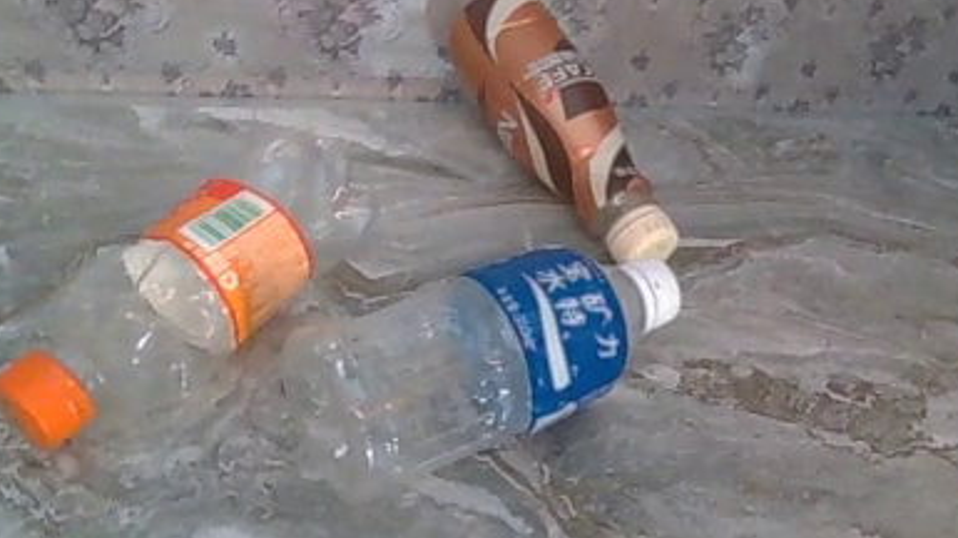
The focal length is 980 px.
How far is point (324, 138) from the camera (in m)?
0.49
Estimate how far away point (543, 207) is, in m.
0.49
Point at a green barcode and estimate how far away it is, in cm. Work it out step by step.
Position in the image: (212, 230)
Edge pixels: (195, 239), (260, 202)
Size in the image = sqrt((260 - 195)**2 + (239 - 202)**2) = 75 px
Actual size ~ 2.8 cm
Distance = focal length * actual size / size in the image = 980 * 2.8 / 75 = 36.6 cm
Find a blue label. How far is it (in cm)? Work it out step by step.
Position in the image: (556, 295)
Edge pixels: (528, 253), (590, 400)
Size in the image = sqrt((590 - 528)**2 + (400 - 253)**2) = 160 px
Actual size ~ 6.1 cm
Distance = focal length * actual size / size in the image = 980 * 6.1 / 160 = 37.4 cm
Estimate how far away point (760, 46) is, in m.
0.60
